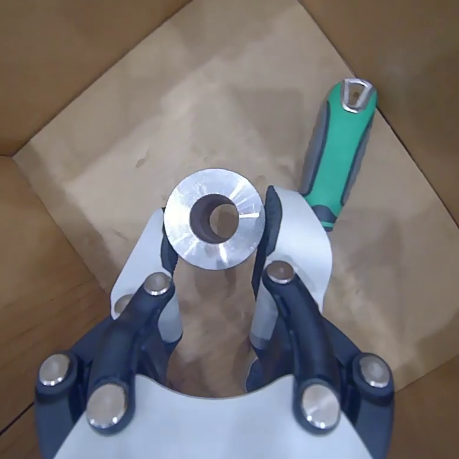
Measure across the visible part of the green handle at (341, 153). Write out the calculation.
Physical span ≈ 3.0 cm
Edges: (309, 144), (361, 160)
Span in the image = sqrt((361 - 309)^2 + (160 - 144)^2) = 54 px
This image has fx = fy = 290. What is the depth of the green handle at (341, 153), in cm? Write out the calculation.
Distance = focal length * physical span / span in the image = 290 * 3.0 / 54 = 16.1 cm
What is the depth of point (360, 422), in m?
0.061
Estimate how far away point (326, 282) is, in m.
0.088
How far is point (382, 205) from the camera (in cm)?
17.7
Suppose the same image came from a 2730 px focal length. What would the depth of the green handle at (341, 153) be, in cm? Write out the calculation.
Distance = focal length * physical span / span in the image = 2730 * 3.0 / 54 = 151.7 cm
